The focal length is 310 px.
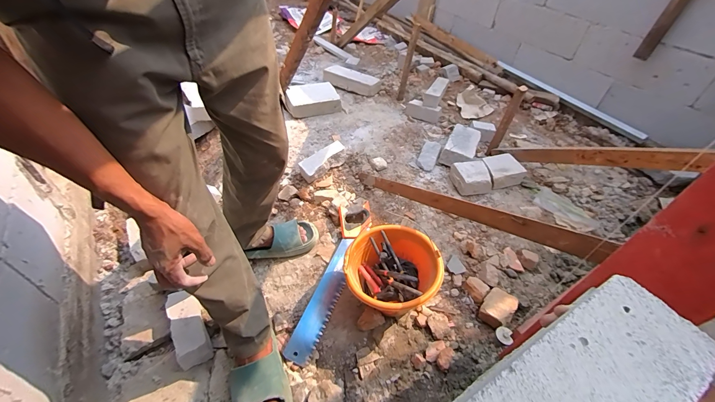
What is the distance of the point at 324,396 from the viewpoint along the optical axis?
719 millimetres

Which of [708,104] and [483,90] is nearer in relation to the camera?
[708,104]

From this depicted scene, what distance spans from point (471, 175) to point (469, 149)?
197mm

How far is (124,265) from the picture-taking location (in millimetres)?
1047

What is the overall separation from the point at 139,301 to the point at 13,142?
75.7cm

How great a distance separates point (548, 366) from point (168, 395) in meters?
0.86

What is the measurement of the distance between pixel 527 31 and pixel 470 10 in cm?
45.6

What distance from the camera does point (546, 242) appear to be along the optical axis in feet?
1.80

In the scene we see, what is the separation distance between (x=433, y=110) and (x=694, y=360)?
61.02 inches

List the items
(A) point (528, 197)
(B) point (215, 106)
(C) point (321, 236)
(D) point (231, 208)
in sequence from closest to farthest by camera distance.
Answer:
1. (B) point (215, 106)
2. (D) point (231, 208)
3. (C) point (321, 236)
4. (A) point (528, 197)

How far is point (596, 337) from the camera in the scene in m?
0.21

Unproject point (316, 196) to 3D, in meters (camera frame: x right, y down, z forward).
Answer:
(-0.160, -0.017, 1.199)

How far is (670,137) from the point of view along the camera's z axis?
1.47 metres

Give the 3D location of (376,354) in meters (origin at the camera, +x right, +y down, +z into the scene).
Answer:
(0.050, 0.402, 0.800)

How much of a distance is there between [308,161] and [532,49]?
5.336 feet

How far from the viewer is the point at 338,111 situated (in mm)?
1593

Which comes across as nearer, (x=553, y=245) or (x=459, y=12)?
(x=553, y=245)

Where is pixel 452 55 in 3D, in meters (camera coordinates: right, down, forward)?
(0.671, -1.020, 2.147)

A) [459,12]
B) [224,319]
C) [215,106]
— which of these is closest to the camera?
[215,106]

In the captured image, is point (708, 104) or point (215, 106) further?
point (708, 104)

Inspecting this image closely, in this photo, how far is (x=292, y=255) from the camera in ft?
3.34

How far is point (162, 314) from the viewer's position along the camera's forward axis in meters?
0.92

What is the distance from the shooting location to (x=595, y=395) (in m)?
0.18
